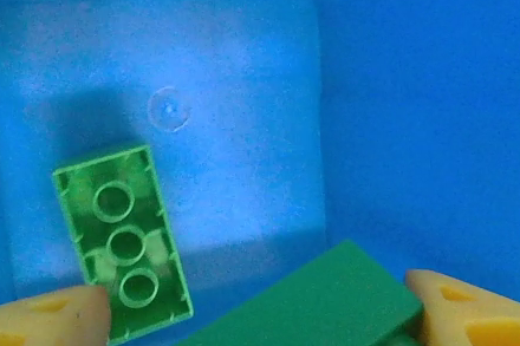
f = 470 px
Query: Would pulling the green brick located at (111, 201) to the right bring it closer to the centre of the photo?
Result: yes
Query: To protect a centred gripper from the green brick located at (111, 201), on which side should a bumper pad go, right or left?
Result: left
